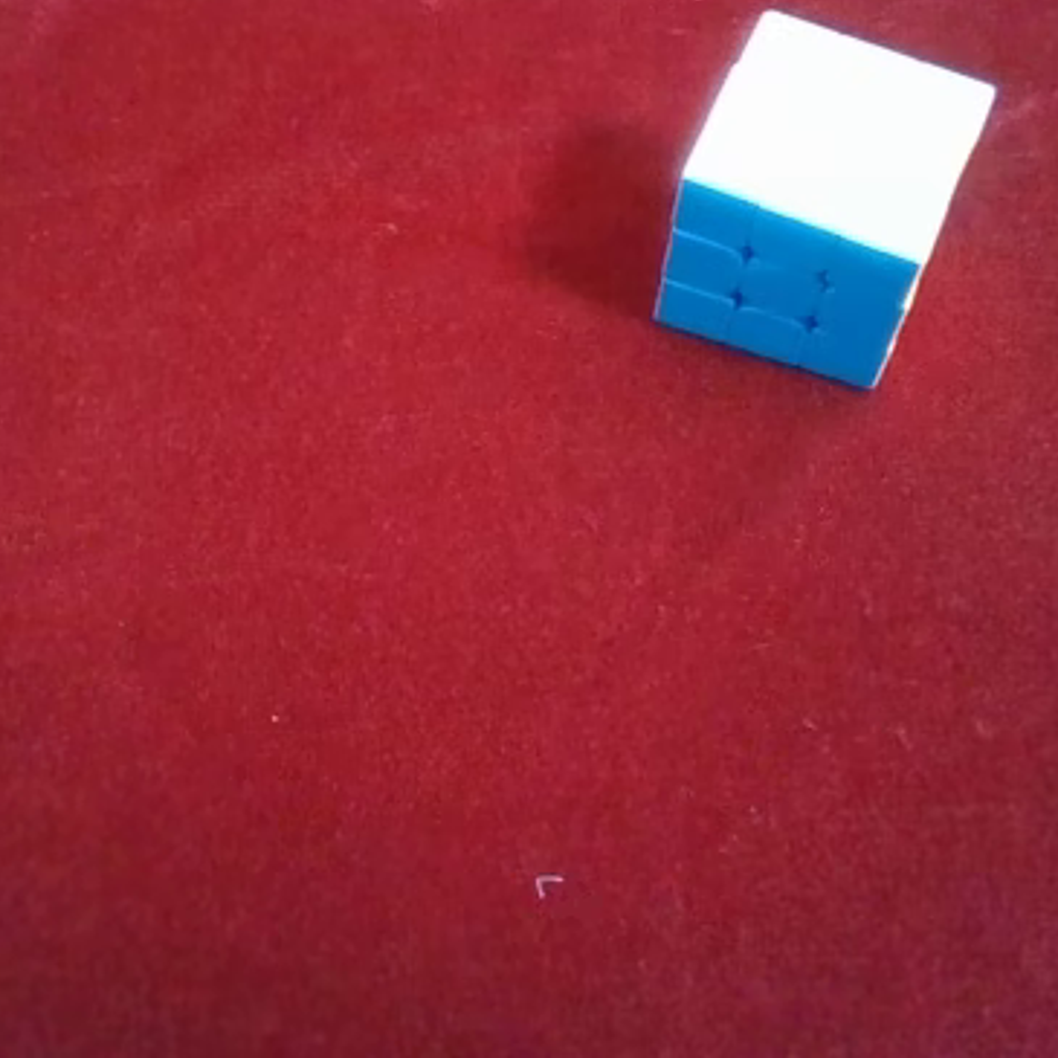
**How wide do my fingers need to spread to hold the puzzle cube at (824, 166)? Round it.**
2 in.

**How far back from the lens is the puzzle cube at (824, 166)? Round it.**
15 in.

